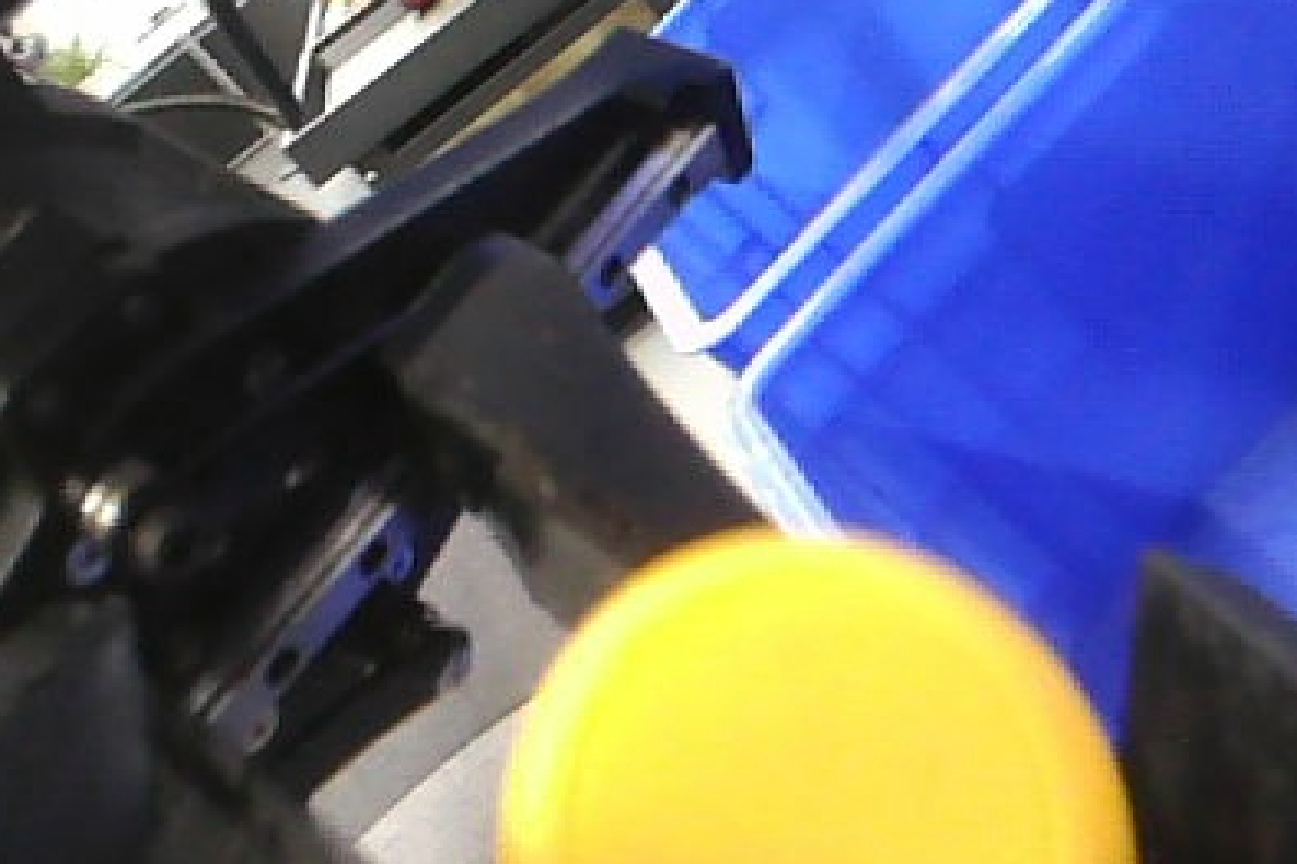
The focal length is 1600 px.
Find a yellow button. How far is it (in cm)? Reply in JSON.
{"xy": [819, 839], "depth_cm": 9.8}
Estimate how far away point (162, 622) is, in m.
0.173
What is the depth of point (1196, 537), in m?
0.575
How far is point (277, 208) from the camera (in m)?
0.186
